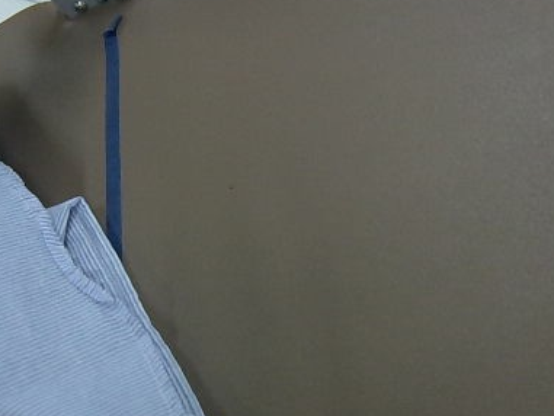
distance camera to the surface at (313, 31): 16.2 inches.
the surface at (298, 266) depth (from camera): 13.3 inches.
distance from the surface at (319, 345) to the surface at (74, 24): 12.4 inches.
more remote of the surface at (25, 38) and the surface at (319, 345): The surface at (25, 38).
